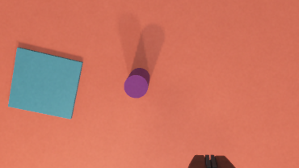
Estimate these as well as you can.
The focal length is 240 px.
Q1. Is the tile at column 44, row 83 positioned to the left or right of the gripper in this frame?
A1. left

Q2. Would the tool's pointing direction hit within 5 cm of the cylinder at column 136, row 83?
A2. No.

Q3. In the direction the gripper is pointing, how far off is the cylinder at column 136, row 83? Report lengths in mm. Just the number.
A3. 97

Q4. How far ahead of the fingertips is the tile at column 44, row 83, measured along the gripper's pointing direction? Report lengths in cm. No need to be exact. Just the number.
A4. 12

